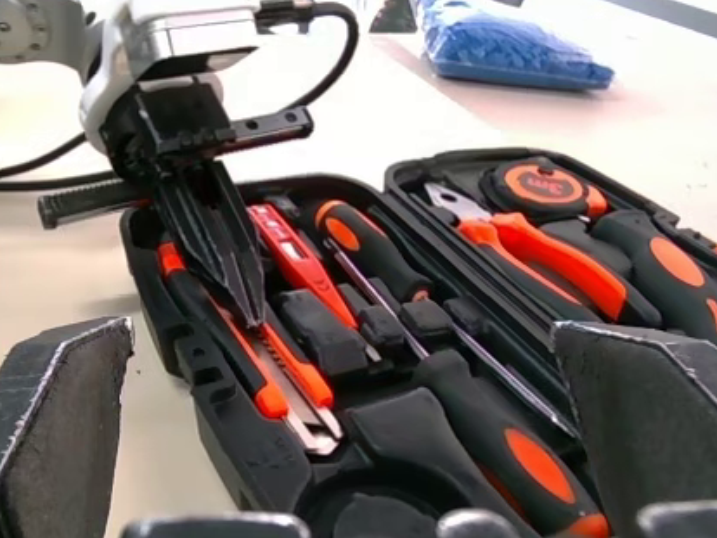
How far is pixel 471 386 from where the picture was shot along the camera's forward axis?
261mm

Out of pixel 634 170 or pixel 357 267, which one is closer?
pixel 357 267

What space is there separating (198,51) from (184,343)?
0.110m

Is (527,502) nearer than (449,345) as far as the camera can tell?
Yes

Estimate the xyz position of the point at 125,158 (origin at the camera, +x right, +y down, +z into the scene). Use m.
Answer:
(-0.103, -0.049, 0.299)

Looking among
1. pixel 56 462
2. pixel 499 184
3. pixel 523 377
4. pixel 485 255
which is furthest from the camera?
pixel 499 184

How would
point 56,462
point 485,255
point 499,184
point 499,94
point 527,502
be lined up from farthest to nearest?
point 499,94 → point 499,184 → point 485,255 → point 527,502 → point 56,462

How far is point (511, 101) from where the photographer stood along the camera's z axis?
65.4cm

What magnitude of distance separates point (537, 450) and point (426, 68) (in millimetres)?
536

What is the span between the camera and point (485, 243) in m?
0.345

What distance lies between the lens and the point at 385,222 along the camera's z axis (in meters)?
0.356

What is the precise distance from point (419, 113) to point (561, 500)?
429 millimetres

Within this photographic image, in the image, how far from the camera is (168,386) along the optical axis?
0.897 ft

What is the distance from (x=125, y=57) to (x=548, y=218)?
9.39 inches

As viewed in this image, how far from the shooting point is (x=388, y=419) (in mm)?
242

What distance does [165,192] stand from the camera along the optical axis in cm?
29.3

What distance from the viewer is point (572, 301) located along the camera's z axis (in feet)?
1.034

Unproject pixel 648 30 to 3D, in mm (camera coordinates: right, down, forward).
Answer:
(373, -308, 942)

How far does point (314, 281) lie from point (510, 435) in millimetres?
108

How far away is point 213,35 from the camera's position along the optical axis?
263 millimetres

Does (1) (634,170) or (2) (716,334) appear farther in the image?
(1) (634,170)

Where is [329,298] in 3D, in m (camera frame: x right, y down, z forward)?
(-0.013, 0.013, 0.297)
